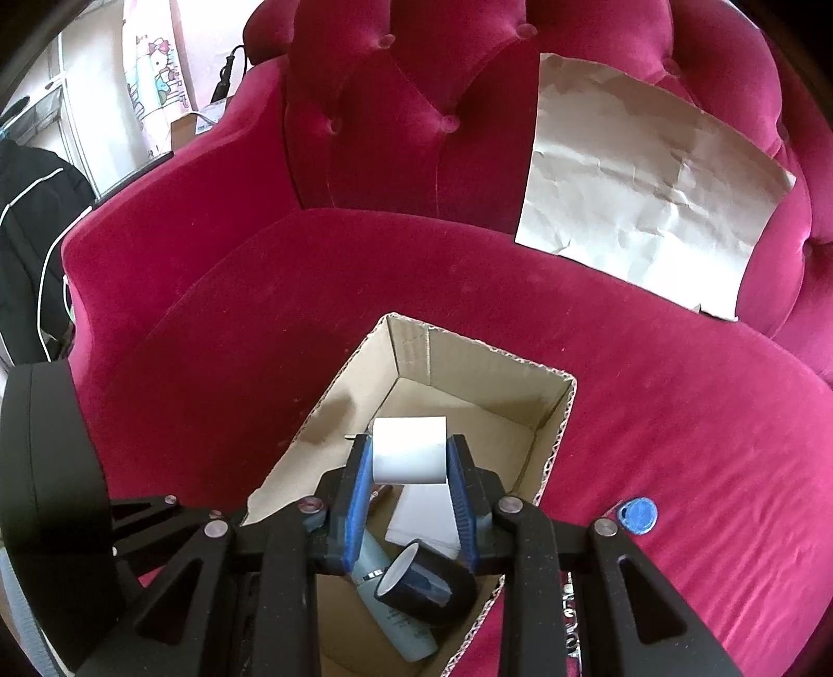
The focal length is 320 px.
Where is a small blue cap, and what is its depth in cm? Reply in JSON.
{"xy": [638, 514], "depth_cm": 16.1}
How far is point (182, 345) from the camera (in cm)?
30.4
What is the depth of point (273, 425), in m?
0.235
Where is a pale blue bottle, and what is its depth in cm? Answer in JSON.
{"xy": [401, 630], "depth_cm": 12.2}
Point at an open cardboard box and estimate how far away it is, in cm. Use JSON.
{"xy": [417, 344], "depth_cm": 20.7}
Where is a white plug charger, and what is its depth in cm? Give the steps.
Position in the image: (410, 451)
Edges: (408, 417), (409, 484)
Size in pixels = √((409 − 408)² + (484 − 417)²) = 67 px
Physical size ≈ 2.6 cm
Distance from the camera = focal length × physical size ÷ size in pixels = 320 × 2.6 ÷ 67 = 12.4 cm
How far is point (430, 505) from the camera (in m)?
0.164
